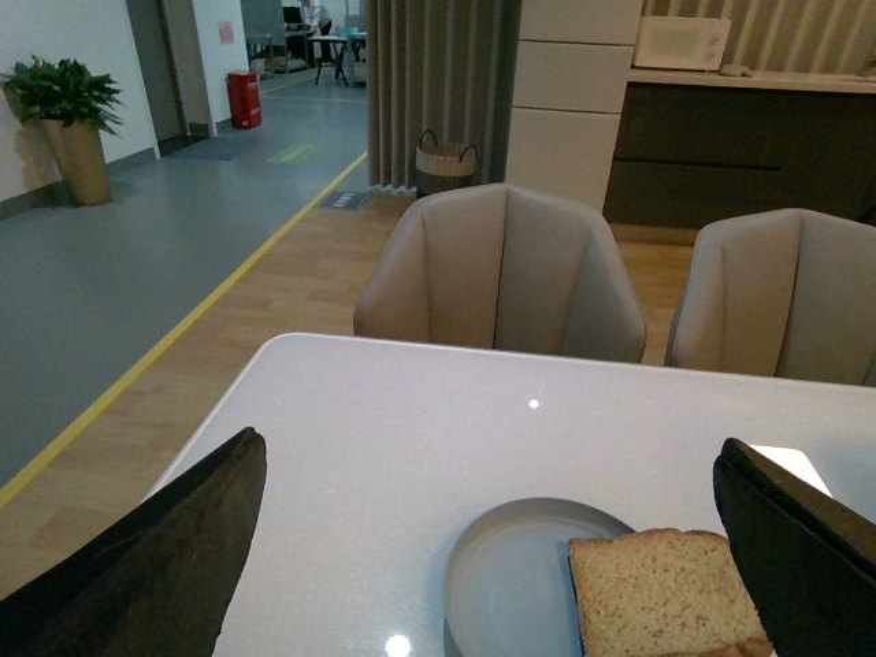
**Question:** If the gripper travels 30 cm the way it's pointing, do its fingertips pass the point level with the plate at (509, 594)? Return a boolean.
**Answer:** true

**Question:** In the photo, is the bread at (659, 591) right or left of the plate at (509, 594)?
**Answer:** right

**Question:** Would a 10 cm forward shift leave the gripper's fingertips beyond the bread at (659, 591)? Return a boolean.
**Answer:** false

